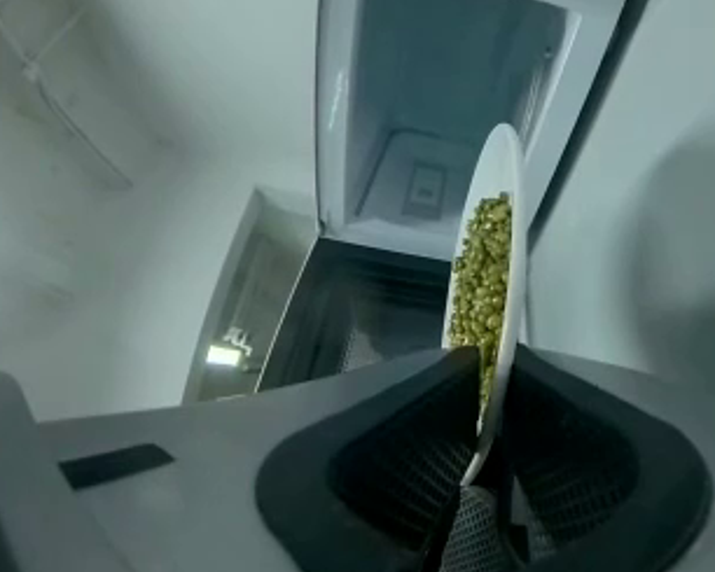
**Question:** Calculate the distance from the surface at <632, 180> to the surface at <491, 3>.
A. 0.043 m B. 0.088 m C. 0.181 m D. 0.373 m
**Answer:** D

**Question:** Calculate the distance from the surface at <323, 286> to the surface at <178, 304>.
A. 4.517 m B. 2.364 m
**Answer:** B

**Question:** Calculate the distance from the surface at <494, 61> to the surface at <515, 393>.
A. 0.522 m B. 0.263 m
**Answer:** A

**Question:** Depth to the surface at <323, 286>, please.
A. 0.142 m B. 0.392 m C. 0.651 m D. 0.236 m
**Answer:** B

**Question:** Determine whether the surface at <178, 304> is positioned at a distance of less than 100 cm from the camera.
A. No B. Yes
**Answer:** A

